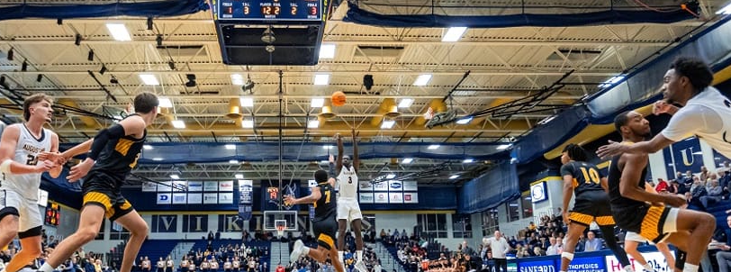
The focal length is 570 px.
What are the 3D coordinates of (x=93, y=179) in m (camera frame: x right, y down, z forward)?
(-2.12, 0.34, 4.25)

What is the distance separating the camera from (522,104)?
68.9 feet

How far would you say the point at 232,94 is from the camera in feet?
67.3

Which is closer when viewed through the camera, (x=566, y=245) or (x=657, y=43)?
(x=566, y=245)

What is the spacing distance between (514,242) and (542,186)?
9.54 feet

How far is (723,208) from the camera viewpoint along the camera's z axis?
12641 millimetres

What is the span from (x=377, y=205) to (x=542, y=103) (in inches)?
655

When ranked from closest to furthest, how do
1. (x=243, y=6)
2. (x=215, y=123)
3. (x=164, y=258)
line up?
1. (x=243, y=6)
2. (x=215, y=123)
3. (x=164, y=258)

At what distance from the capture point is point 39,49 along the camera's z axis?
1584 cm

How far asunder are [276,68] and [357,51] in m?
2.52

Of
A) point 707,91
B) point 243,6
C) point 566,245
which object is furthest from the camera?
point 243,6

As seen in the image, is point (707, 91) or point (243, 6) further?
point (243, 6)

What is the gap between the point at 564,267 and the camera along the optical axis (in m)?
6.85

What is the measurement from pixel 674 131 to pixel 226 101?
19083 millimetres

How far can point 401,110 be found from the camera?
2287cm

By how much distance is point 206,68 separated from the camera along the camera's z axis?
1748cm

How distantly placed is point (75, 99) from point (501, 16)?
628 inches

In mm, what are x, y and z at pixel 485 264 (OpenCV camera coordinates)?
(4041, 4380, 20406)

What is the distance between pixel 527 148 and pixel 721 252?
503 inches

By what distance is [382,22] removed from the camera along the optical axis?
38.5ft

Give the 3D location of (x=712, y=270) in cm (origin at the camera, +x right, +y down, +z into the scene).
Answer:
(579, 225, 1049)

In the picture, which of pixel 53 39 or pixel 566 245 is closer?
pixel 566 245

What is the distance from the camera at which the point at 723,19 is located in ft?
45.4
